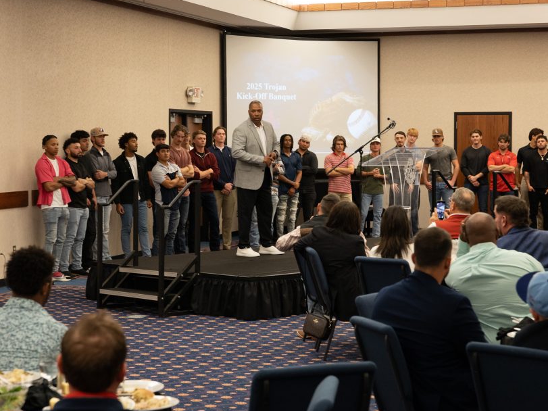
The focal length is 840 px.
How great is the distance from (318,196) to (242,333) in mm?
7022

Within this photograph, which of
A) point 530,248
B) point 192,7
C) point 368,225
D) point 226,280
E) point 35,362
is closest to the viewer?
point 35,362

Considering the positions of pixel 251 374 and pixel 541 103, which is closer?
pixel 251 374

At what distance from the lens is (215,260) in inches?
352

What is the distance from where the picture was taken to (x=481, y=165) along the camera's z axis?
539 inches

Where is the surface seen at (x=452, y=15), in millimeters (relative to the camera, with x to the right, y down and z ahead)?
(2980, -3167, 14154)

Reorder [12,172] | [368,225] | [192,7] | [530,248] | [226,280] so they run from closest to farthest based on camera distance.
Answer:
[530,248], [226,280], [12,172], [192,7], [368,225]

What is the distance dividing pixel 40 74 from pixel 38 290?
748cm

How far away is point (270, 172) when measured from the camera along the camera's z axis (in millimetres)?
8605

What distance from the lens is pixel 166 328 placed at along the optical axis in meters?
7.32

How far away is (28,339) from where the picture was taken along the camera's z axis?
3.02 m

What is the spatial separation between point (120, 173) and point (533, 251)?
22.4 feet

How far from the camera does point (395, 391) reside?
3.44 meters

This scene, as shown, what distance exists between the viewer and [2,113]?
9.55m

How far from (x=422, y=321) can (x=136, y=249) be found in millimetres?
5203

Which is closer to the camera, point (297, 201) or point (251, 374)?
point (251, 374)

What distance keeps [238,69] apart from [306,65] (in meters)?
1.28

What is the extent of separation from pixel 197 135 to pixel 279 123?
3198mm

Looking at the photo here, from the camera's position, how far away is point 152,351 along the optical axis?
6.42 m

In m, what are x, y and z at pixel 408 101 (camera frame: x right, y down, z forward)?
(2.40, -1.86, 15.09)

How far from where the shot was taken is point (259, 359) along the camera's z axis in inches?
244

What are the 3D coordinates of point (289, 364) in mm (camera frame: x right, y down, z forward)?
(110, 1130, 5981)

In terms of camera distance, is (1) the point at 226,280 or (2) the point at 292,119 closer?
(1) the point at 226,280
